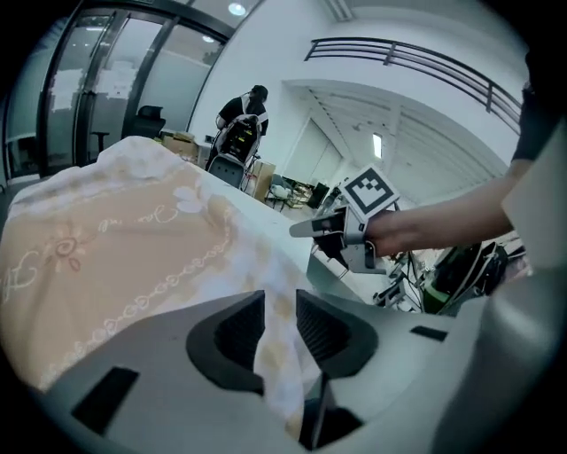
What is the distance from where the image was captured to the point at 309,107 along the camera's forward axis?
2.751 m

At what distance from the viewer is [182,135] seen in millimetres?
1373

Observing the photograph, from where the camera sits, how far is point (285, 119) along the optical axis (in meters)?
2.599

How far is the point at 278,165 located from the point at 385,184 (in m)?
3.549

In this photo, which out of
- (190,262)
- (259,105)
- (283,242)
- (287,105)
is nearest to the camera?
(190,262)

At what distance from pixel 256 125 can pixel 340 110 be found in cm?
300.3

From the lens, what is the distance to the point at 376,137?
226.3 cm

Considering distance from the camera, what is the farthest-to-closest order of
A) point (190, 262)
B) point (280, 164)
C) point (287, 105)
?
point (280, 164) → point (287, 105) → point (190, 262)

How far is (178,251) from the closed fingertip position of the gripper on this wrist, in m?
0.211

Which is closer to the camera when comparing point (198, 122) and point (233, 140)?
point (233, 140)

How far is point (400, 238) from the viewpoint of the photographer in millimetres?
151

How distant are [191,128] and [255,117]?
4.789 feet

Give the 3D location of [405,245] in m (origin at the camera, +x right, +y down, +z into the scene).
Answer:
(0.170, 0.031, 0.148)

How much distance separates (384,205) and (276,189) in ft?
10.269

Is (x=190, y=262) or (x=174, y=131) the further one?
(x=174, y=131)

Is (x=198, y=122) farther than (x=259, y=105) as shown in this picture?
Yes

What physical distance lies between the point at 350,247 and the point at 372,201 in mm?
79

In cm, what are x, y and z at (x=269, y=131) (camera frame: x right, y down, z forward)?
(-29.8, -198.4, 256.5)

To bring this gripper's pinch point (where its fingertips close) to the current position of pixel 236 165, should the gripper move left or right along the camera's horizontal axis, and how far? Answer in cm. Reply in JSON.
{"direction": "left", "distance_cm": 44.1}

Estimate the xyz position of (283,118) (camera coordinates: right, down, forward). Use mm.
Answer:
(-11, -2341, 2542)

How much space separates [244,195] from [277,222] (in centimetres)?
18.0

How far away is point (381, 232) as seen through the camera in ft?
0.538

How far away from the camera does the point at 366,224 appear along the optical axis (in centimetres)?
16.7

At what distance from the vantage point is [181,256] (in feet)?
0.632

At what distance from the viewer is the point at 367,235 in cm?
17.6

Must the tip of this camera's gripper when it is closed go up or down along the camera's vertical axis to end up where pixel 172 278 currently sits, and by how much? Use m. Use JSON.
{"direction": "down", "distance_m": 0.030}

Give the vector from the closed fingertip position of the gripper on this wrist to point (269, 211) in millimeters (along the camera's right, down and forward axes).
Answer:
(-60, -98, 391)
